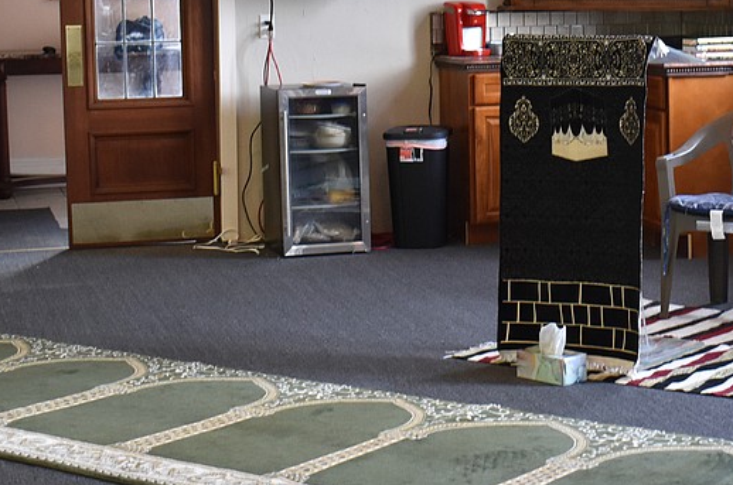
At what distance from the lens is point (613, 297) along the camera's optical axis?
6338 millimetres

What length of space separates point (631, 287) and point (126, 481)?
2.07 m

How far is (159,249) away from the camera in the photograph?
959 cm

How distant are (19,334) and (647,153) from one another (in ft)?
10.9

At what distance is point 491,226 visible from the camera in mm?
9302

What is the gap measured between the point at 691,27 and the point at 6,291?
158 inches

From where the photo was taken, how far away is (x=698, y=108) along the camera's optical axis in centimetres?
859

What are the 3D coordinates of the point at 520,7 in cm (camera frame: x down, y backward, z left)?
(-134, -955, -87)

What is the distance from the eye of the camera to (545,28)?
968 cm

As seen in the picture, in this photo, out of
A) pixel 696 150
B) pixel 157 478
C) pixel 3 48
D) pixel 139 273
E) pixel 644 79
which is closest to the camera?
pixel 157 478

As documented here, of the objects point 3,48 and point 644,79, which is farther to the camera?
point 3,48

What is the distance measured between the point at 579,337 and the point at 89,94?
14.2 ft

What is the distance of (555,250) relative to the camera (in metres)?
6.43

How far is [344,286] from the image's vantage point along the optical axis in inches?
328

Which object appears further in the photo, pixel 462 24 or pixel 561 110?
pixel 462 24

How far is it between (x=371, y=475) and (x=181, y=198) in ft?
16.2

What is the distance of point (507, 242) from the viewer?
6514mm

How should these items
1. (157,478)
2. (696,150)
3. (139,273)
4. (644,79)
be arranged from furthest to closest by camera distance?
1. (139,273)
2. (696,150)
3. (644,79)
4. (157,478)

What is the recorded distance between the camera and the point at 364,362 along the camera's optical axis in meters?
6.73

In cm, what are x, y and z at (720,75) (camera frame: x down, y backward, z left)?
(-86, -860, -183)

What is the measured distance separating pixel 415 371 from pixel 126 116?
12.6ft

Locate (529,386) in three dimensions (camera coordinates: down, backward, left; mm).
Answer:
(535, -6257, -605)

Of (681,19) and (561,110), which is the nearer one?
(561,110)
